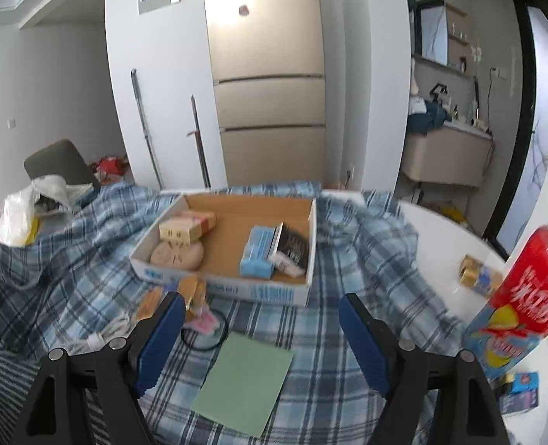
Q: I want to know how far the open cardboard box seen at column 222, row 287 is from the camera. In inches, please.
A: It's roughly 10.5 in from the lens.
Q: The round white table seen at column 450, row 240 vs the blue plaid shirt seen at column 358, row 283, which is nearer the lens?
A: Should be the blue plaid shirt.
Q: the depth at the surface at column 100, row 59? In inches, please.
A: Roughly 82.0 in.
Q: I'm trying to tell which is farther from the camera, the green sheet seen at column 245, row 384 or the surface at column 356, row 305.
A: The green sheet seen at column 245, row 384 sits farther back.
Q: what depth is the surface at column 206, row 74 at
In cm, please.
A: Roughly 133.0 cm from the viewpoint.
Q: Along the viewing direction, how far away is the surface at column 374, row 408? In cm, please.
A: Depth: 15.9 cm.
